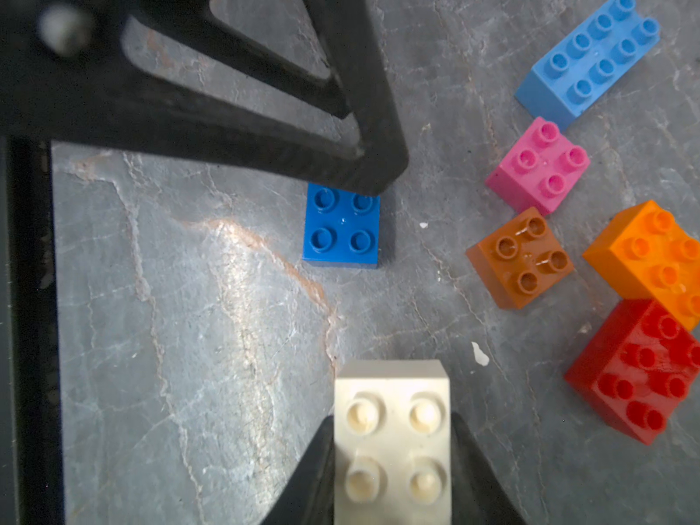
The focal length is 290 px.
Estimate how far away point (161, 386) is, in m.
0.132
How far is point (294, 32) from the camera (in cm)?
15.8
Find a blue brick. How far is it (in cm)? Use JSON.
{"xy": [575, 73], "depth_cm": 14.2}
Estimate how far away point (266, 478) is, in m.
0.129
